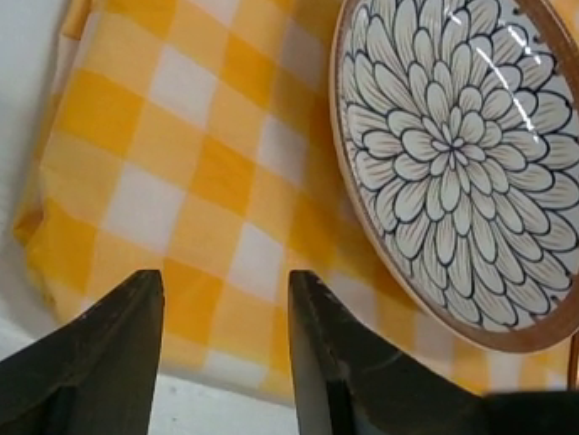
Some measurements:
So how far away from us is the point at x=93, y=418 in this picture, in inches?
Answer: About 3.4 inches
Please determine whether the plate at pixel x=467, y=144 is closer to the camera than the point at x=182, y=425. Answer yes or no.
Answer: No
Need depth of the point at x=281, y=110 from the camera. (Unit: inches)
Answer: About 10.9 inches
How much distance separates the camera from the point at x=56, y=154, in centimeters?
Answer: About 21.2 centimeters
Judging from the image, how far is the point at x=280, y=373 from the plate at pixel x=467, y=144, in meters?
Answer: About 0.167 meters
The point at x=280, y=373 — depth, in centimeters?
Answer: About 25.0 centimeters
